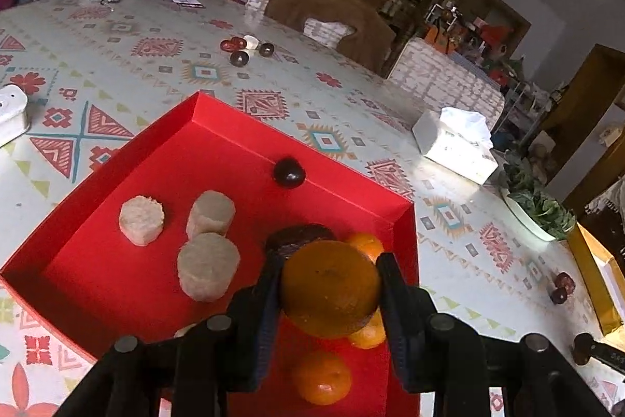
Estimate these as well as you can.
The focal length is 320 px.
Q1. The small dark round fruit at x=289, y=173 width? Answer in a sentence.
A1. To fit around the small dark round fruit at x=289, y=173, the fingers should spread 1.0 in.

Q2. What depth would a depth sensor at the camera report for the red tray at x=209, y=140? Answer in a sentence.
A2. Relative to the camera, the red tray at x=209, y=140 sits at a depth of 10.7 in.

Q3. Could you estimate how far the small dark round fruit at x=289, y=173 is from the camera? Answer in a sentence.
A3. The camera is separated from the small dark round fruit at x=289, y=173 by 10.5 in.

